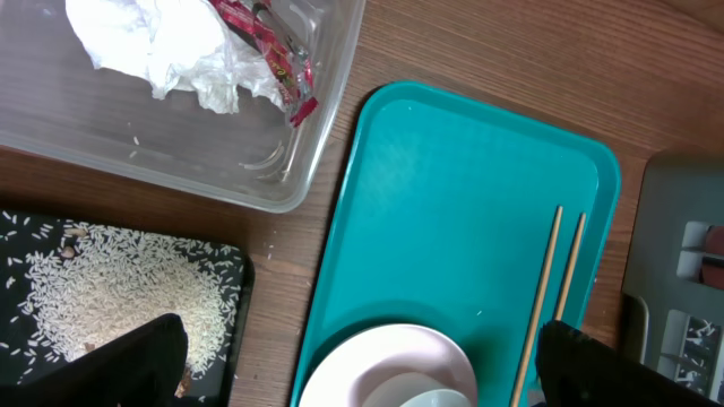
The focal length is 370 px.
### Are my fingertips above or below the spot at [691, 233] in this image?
below

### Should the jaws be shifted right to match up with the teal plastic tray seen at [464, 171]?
yes

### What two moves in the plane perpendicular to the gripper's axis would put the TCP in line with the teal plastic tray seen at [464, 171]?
right 0.103 m, down 0.062 m

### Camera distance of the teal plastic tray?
0.375 m

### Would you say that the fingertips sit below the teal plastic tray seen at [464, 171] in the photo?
yes

